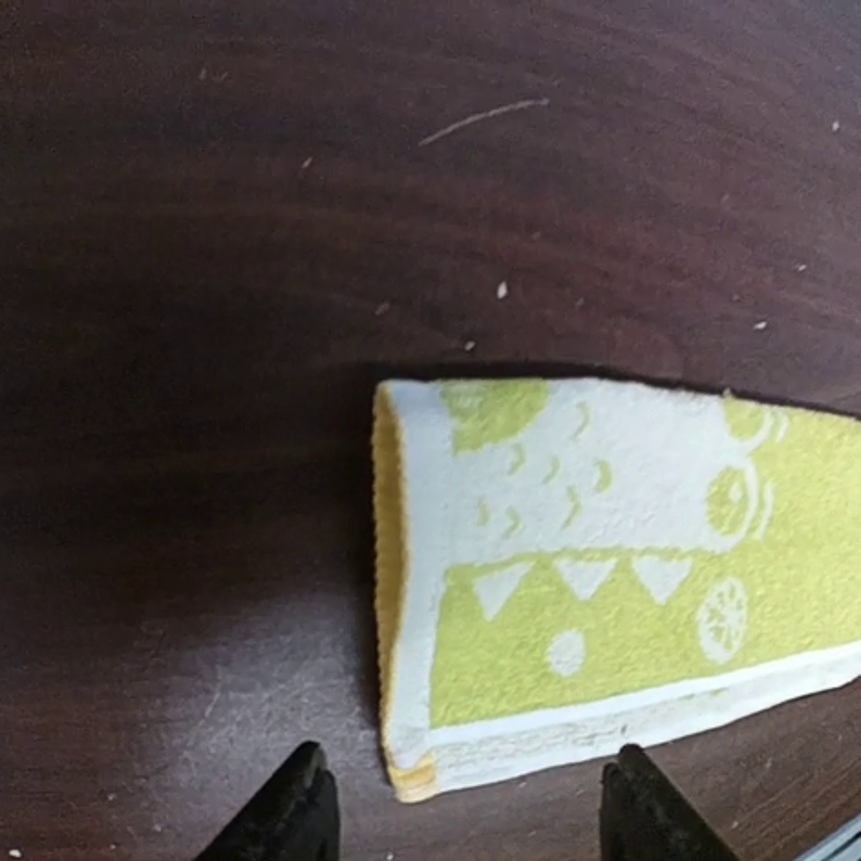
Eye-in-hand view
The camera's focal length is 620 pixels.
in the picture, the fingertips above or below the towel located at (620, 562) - Below
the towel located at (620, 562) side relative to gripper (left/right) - Right
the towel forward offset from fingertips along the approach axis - 10.0 centimeters
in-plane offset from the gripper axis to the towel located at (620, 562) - Right by 4.9 centimeters, down by 2.5 centimeters
